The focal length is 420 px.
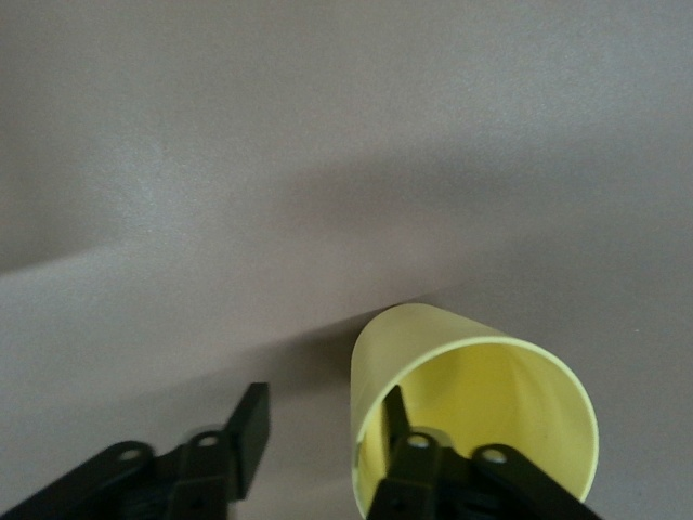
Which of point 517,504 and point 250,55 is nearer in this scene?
point 517,504

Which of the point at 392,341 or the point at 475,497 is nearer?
the point at 475,497

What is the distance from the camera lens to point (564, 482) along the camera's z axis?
0.136m

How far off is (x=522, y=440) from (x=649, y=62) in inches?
7.14

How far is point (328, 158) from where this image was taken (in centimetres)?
18.6

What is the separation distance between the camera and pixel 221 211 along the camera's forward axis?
185mm

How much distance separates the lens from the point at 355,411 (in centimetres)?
13.3

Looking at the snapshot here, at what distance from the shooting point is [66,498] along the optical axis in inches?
3.62

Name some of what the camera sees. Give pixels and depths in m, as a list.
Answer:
- cup (475, 402): 0.187 m

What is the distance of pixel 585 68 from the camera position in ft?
0.630

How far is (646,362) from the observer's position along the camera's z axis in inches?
8.67

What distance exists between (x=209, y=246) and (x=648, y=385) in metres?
0.236

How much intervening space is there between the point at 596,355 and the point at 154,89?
0.246 meters

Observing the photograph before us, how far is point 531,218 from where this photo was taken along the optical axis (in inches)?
7.90

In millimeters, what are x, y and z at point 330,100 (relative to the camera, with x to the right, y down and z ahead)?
(-8, -72, 182)

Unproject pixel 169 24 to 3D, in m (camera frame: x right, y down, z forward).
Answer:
(-0.074, -0.099, 0.171)

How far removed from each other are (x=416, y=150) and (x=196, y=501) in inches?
6.19
